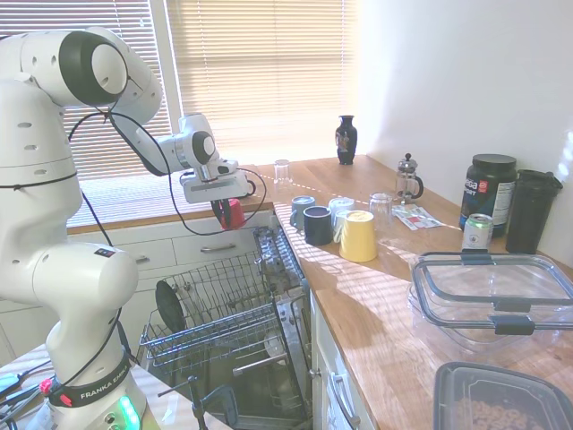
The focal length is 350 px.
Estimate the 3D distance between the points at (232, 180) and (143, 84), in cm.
40.1
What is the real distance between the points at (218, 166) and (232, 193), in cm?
9.4
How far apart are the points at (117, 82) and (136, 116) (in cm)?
18.5
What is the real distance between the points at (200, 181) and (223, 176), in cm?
8.1
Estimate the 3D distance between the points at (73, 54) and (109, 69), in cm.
4.6
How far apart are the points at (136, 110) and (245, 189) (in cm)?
40.6
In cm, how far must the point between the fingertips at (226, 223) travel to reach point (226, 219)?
2.3
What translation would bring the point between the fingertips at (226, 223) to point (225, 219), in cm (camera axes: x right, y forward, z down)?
0.1, -2.1, -1.4
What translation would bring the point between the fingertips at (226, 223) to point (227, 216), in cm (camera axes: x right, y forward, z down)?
0.8, -1.4, -2.3
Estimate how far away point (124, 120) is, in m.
0.72
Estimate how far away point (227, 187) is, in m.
1.03
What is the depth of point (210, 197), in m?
1.05
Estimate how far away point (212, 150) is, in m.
0.94
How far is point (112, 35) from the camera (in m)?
0.59
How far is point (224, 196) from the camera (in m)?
1.04
